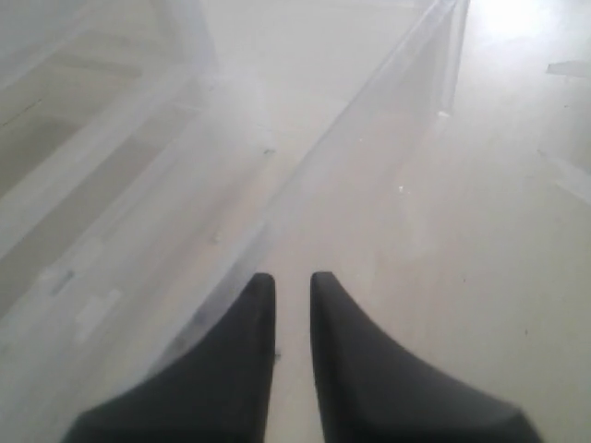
For pixel [451, 389] and pixel [99, 221], which is farther from the camera?
Answer:
pixel [99, 221]
Which is closer to where the photo was taken from, pixel [254, 194] or pixel [387, 268]?
Answer:
pixel [387, 268]
How far apart, point to point, are pixel [445, 300] and pixel [451, 389]?
Answer:
~18.7 centimetres
Depth to pixel [37, 143], please.
Answer:
~40.7 centimetres
Pixel [445, 300] and pixel [227, 232]: which of them is farther from the lens?
Answer:
pixel [227, 232]
how far apart pixel [254, 194] and pixel [37, 143]
Answer:
~22.5 centimetres
